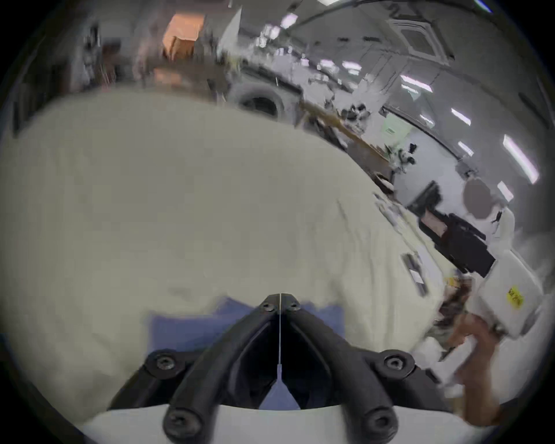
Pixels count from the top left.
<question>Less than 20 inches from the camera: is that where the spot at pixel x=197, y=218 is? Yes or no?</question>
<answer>yes</answer>
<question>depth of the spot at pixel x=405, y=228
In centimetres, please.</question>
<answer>62.3 centimetres</answer>
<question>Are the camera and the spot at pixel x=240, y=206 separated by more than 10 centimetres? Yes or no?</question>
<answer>yes</answer>
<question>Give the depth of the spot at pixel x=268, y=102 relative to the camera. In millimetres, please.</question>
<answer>1152 millimetres</answer>
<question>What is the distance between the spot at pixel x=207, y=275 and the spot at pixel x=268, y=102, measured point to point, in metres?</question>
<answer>1.450 metres</answer>
